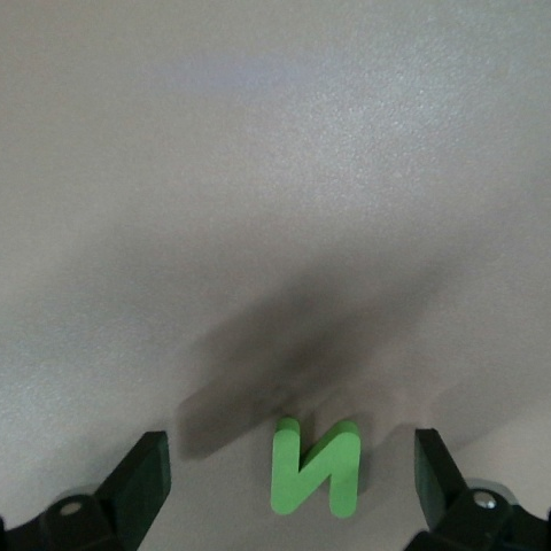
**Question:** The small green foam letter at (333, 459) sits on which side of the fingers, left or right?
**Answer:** right

